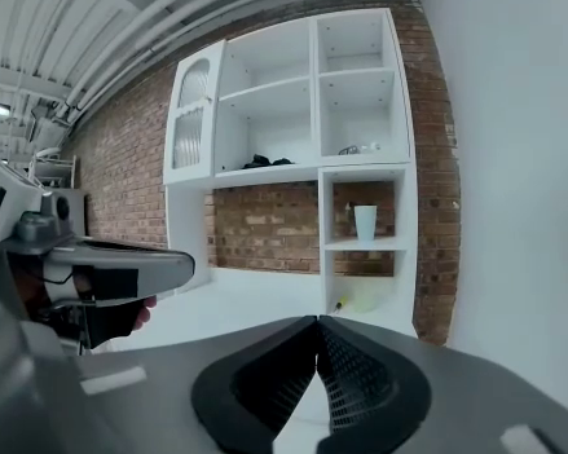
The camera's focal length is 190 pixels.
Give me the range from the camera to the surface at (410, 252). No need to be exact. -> 51 cm.
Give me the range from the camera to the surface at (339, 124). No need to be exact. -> 78 cm.
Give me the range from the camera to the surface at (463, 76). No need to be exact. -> 49 cm.
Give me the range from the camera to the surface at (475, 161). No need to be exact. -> 54 cm.
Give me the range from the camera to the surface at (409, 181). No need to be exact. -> 49 cm.
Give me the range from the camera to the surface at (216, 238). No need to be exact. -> 116 cm.
